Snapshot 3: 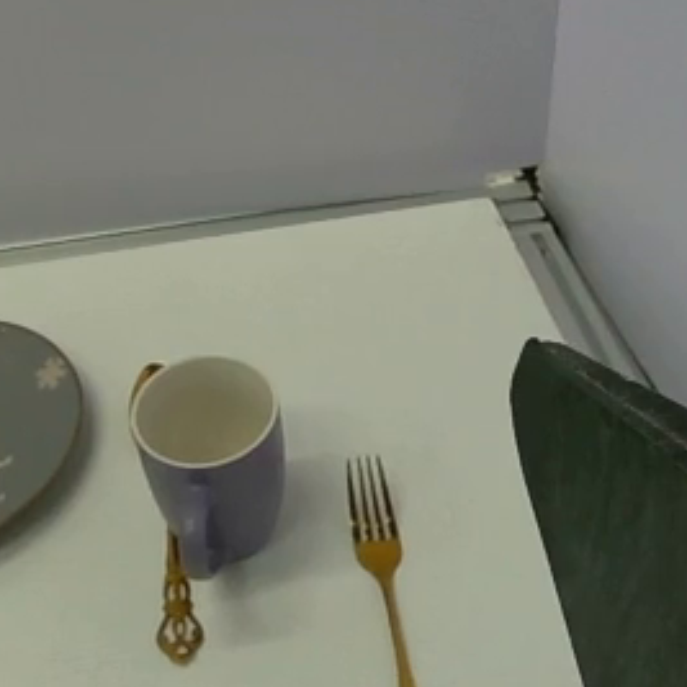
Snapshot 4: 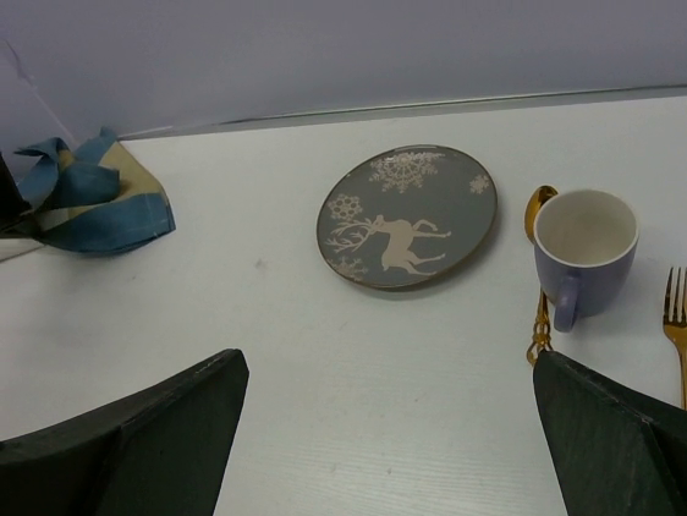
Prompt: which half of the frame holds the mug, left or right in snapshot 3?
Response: Left

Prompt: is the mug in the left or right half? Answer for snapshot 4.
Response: Right

